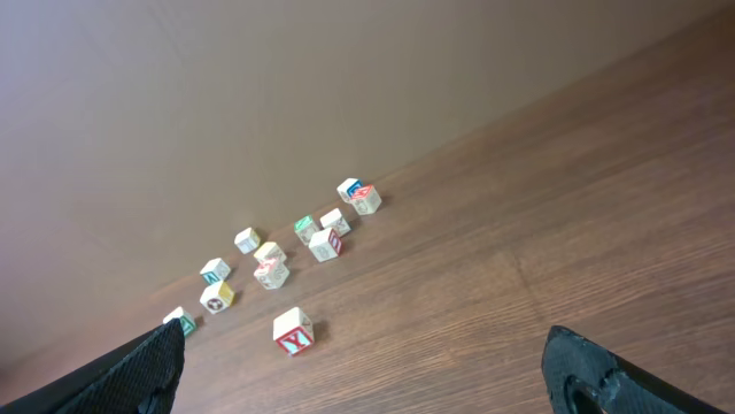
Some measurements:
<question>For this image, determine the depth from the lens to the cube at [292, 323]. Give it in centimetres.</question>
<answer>37.3 cm</answer>
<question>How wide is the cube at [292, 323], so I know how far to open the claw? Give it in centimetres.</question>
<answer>3.7 cm</answer>
